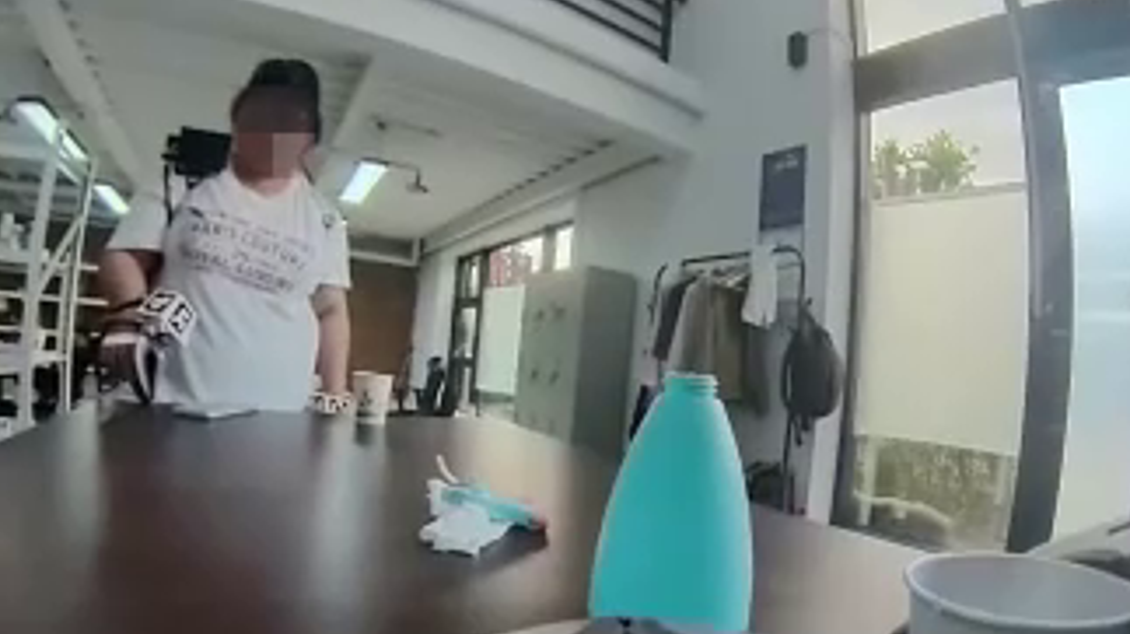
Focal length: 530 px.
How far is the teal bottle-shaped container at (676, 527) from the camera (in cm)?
25.3
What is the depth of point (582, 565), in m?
0.363
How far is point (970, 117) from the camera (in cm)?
220.0
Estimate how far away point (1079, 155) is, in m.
1.773
